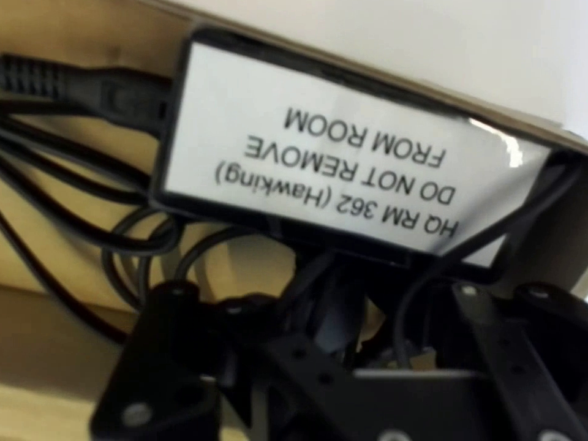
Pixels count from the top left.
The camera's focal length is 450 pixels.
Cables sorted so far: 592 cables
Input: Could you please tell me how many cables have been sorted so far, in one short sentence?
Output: So far, 592 cables have been sorted.
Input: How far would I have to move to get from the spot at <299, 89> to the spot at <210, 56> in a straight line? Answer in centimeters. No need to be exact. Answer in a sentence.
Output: The distance of the spot at <299, 89> from the spot at <210, 56> is about 2 cm.
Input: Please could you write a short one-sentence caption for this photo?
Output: A labelled black power adapter lies among dark cables in a box, with a black gripper in the foreground.
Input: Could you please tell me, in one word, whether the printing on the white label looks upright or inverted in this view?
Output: Inverted
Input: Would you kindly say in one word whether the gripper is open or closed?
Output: Open
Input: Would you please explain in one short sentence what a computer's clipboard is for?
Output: A clipboard temporarily holds copied or cut data so that it can be pasted elsewhere.
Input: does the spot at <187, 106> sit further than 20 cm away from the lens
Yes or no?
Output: no
